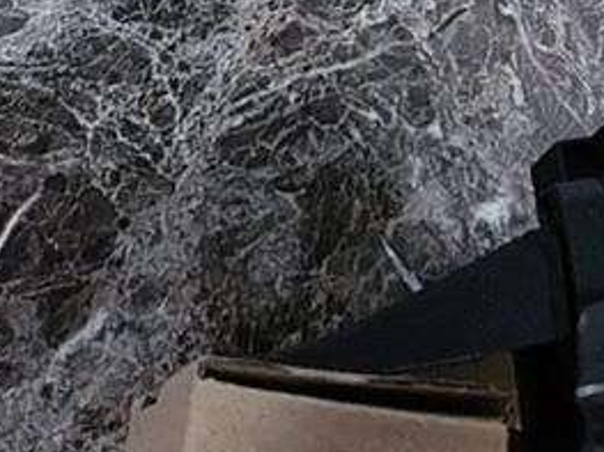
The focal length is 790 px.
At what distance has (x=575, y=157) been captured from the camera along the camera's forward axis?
0.15m

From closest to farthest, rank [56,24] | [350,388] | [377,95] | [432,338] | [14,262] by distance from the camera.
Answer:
[350,388], [432,338], [14,262], [56,24], [377,95]

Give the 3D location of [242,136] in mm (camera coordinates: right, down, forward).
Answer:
(-17, -25, 220)

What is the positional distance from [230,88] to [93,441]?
10.5cm

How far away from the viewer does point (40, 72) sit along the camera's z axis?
20.7 centimetres

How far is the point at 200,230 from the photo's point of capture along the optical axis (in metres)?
0.21

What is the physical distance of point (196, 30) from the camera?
22.5 centimetres

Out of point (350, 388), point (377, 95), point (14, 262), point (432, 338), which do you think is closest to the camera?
point (350, 388)

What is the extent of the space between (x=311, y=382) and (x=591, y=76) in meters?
0.20

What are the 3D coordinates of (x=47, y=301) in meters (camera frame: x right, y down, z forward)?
(-0.064, 0.020, 0.191)

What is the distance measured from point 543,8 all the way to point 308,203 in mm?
123

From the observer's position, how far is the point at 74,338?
19.1 centimetres

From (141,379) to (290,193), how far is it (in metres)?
0.07

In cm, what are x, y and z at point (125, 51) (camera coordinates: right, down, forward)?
(-5.1, -4.9, 21.7)

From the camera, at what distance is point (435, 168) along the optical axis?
0.775ft

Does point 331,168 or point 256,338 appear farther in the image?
point 331,168

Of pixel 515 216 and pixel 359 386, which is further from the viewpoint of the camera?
pixel 515 216

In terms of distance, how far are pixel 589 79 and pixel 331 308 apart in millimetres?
132

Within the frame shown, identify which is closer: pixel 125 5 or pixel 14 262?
pixel 14 262

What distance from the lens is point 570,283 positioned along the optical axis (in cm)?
13.1

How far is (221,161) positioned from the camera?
21.6 cm

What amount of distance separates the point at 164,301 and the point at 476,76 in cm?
12.6

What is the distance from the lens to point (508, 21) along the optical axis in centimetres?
26.3
